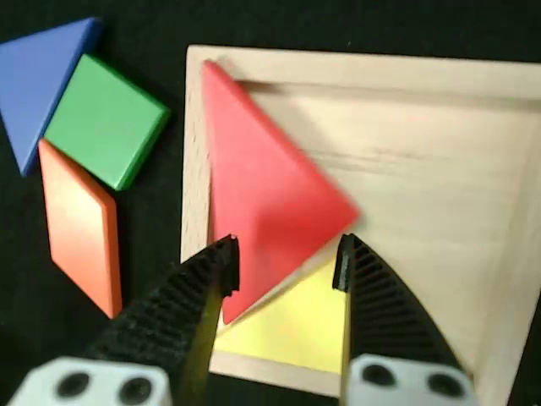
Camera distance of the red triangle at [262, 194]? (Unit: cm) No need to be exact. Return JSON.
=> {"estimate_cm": 14}
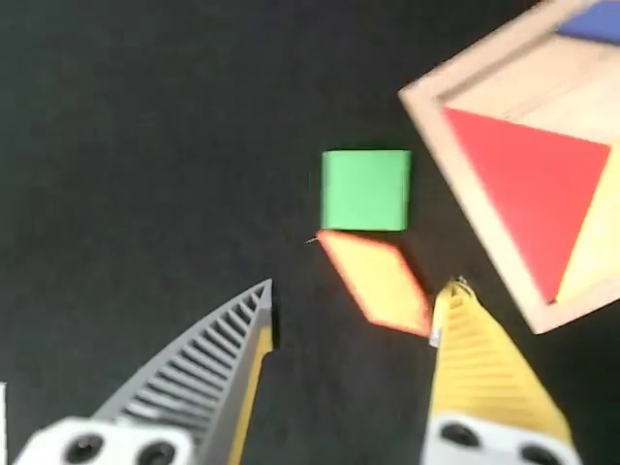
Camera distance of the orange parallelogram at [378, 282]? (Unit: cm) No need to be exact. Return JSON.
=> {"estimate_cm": 19}
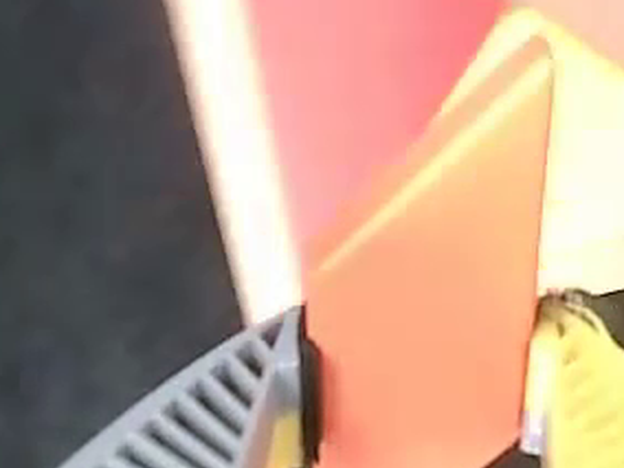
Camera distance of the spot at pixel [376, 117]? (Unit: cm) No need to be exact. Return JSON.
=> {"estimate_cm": 19}
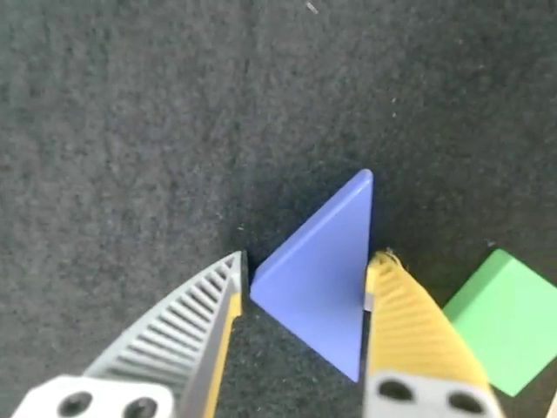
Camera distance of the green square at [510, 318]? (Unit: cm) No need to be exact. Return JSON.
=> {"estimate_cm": 11}
